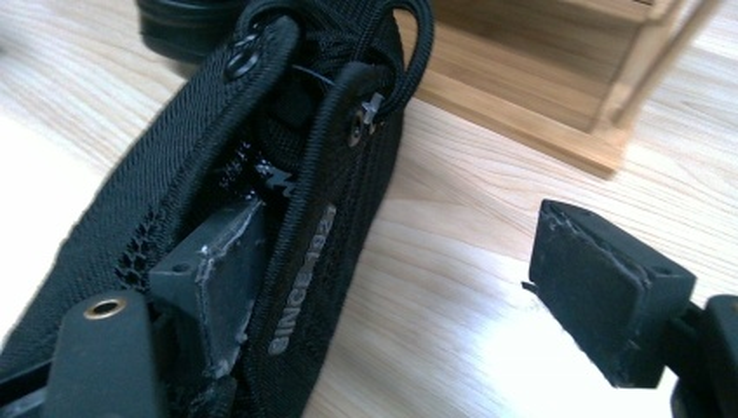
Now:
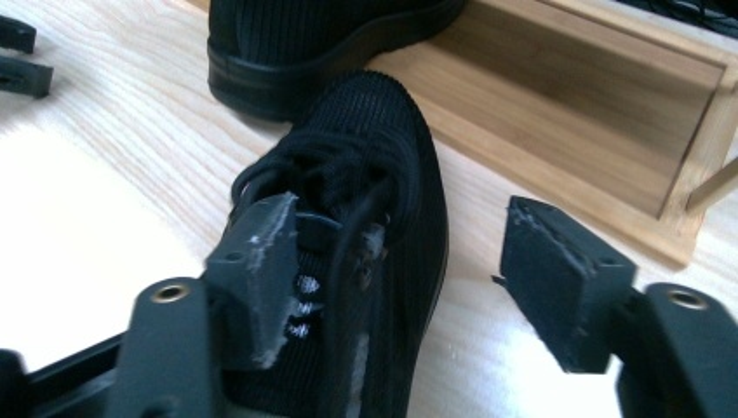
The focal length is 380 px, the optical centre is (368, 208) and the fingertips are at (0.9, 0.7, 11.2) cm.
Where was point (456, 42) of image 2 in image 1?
out of view
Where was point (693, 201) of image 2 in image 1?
[619, 114]
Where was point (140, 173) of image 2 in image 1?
[73, 127]
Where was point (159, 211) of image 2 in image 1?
[92, 160]
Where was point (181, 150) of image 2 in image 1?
[118, 104]
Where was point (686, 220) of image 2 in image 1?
[614, 131]
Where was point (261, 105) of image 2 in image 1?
[193, 47]
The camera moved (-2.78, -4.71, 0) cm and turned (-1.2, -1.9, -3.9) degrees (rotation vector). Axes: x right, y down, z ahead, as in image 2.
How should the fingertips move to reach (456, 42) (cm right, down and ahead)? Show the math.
In image 1: out of view, so can't triangulate
Depth ≈ 31.9 cm
Right of the camera = (x - centre x) · depth / focal length = (456 - 368) · 31.9 / 380 = 7.4 cm
Down from the camera = (y - centre y) · depth / focal length = (42 - 208) · 31.9 / 380 = -13.9 cm
From the fingertips = (right, down, depth) - fingertips = (7.4, -13.9, 31.9) - (0.9, 0.7, 11.2) = (6.5, -14.6, 20.7) cm
Is that point where the fingertips would close? no
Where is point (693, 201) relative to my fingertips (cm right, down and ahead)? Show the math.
In image 1: (619, 114)
Lens distortion: small
Without the rotation = (619, 114) rotated by (1.2, 1.9, 3.9) degrees = (645, 121)
Parallax in y = 121 - 201 = -80 px
Pixels from centre = 121 - 208 = -87 px
Depth = (focal length · move down - pixels from centre · move ahead) / parallax = (380 · (-4.71) - (-87) · 0) / (-80) = (-1789.8 - 0) / (-80) = -1789.8 / (-80) = 22.4 cm
Right of the camera ≈ 19.4 cm
Down from the camera ≈ -0.4 cm
From the fingertips = (right, down, depth) - fingertips = (19.4, -0.4, 22.4) - (0.9, 0.7, 11.2) = (18.5, -1.1, 11.2) cm
Is that point where the fingertips would close? no
